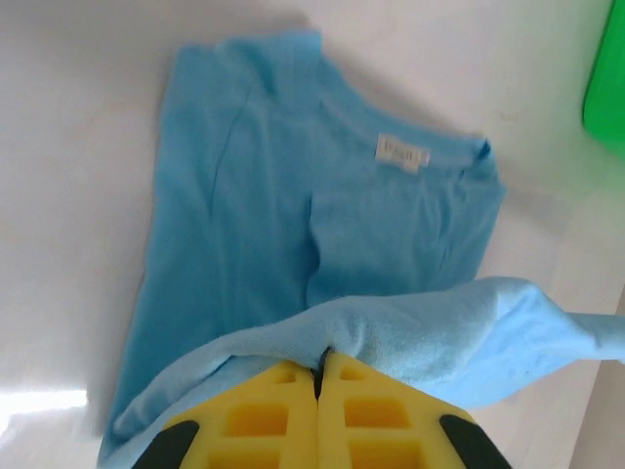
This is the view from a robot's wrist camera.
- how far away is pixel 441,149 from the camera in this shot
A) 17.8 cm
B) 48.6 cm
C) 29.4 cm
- C
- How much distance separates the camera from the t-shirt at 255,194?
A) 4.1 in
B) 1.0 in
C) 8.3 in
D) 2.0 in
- C
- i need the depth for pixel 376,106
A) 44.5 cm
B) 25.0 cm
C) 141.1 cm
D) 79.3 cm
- B
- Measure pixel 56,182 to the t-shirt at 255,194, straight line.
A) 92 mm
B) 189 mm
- A
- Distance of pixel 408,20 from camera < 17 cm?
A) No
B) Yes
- A
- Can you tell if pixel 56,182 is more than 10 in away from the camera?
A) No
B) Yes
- A
